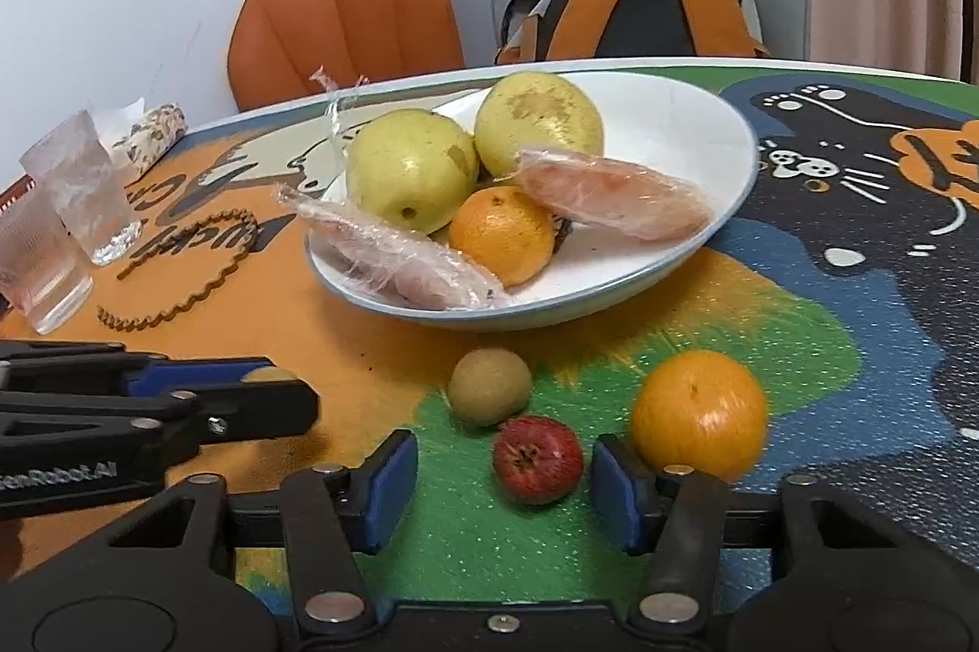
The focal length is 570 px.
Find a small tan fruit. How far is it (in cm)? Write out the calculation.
Position in the image: (488, 390)
Edge pixels: (446, 387), (531, 387)
Span in pixels = 531 − 446 = 85 px
Physical span ≈ 2.8 cm
Depth = focal length × physical span / span in pixels = 570 × 2.8 / 85 = 18.8 cm
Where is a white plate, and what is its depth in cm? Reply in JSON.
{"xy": [675, 128], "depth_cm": 26.5}
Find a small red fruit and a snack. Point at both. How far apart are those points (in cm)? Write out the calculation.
Small red fruit: at (535, 455), depth ≈ 15.6 cm
Snack: at (637, 200), depth ≈ 20.6 cm
Difference across the image ≈ 9.1 cm
Depth difference = 20.6 − 15.6 = 5.0 cm
Distance = √(difference across the image² + depth difference²) = √(9.1² + 5.0²) = 10.4 cm
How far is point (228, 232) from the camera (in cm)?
37.4
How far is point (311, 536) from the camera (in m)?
0.073
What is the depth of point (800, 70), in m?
0.352
